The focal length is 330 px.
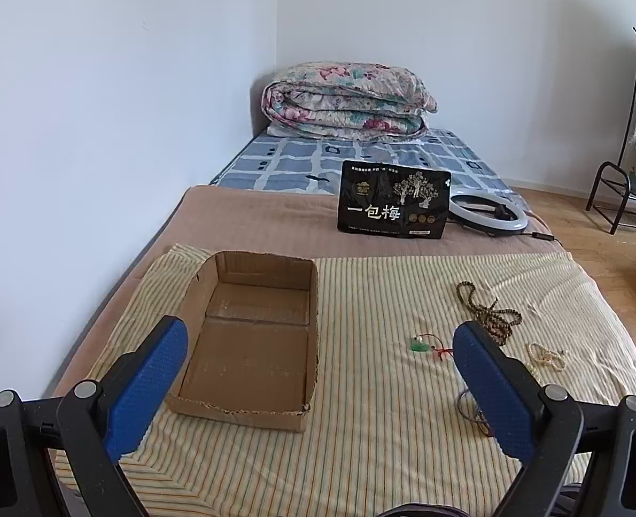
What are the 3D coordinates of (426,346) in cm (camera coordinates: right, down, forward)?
(15.6, 13.0, 44.9)

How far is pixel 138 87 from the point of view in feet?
1.64

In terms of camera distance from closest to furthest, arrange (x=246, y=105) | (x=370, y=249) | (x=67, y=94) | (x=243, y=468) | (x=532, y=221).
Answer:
(x=243, y=468) < (x=67, y=94) < (x=370, y=249) < (x=532, y=221) < (x=246, y=105)

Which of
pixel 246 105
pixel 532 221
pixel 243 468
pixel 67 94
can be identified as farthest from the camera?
pixel 246 105

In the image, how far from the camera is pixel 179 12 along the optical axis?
55.3cm

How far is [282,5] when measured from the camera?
138.9 centimetres

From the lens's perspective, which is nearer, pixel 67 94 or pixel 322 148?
pixel 67 94

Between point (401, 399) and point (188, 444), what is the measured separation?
0.26 m

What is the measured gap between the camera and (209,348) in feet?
1.39

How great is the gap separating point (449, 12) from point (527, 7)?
1.771ft

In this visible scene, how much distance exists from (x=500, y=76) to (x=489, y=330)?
175.1cm

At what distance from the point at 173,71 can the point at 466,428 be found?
861mm

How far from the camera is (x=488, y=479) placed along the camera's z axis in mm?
277

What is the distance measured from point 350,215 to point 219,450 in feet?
1.68

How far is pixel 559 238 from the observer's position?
1368mm

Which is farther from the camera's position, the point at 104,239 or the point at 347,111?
the point at 347,111

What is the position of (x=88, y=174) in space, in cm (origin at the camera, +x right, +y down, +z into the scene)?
(-36.5, -12.4, 41.8)

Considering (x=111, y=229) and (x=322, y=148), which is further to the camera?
(x=322, y=148)

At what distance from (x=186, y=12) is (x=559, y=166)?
2321mm

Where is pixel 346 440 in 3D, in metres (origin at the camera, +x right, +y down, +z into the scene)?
(0.032, 0.210, 0.337)

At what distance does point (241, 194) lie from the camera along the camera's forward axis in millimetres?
815

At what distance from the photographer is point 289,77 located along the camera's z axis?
1186 millimetres

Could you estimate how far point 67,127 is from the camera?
34.6cm
